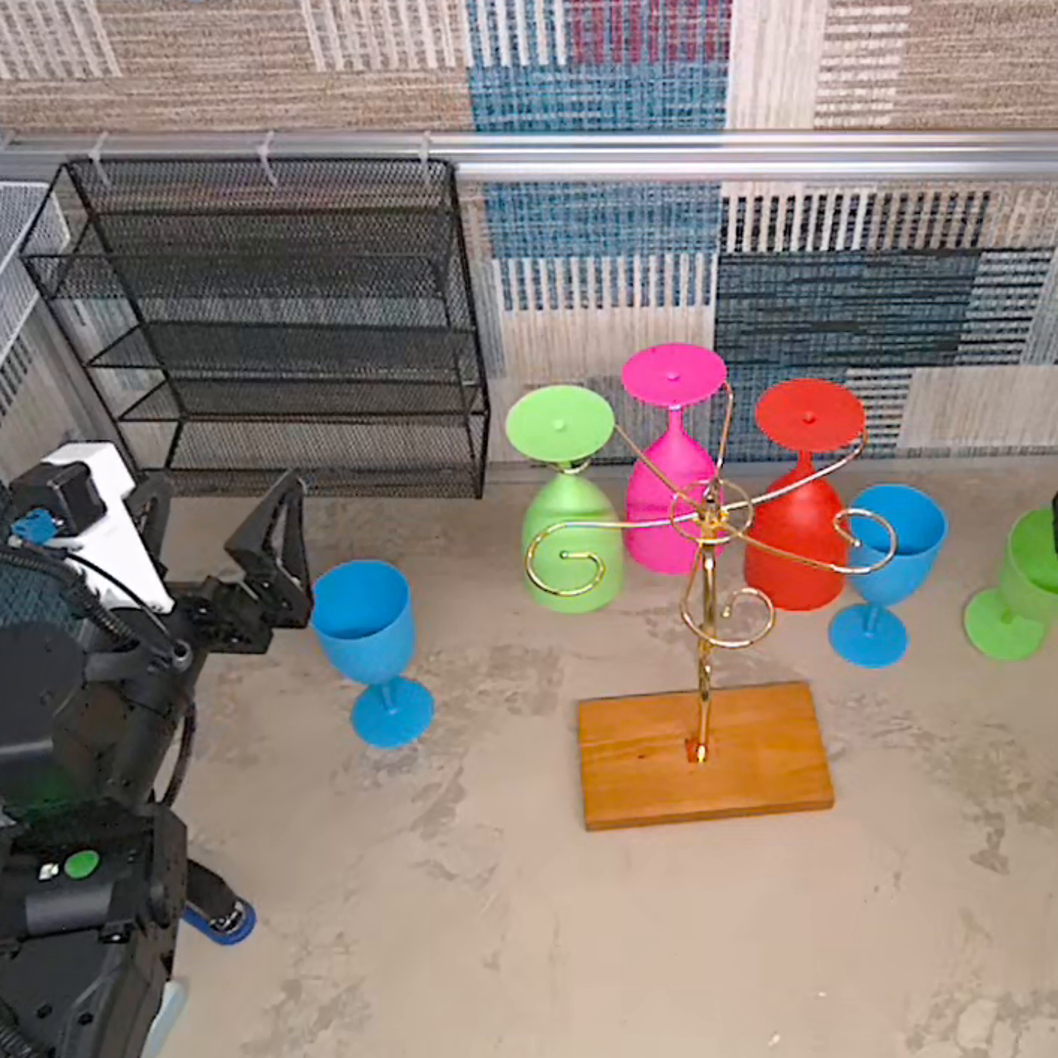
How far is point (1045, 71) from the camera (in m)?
0.933
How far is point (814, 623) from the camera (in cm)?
108.9
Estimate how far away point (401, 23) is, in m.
0.886
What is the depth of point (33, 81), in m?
0.911
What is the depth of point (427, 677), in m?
1.067
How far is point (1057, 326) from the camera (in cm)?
114.2
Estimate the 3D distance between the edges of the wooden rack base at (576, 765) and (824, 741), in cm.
22.0
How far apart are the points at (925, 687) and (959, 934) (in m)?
0.230
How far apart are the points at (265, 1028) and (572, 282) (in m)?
0.703
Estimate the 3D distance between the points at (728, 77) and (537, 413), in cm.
35.0
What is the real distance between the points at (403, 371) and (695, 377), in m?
0.454
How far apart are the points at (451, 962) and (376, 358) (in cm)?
59.4
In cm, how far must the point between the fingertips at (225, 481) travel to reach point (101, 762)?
20.1
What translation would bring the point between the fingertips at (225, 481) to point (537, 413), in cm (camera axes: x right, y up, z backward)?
17.8, 5.8, -11.7
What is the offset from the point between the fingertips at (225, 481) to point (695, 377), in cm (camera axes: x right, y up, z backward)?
28.9, 8.6, -13.3
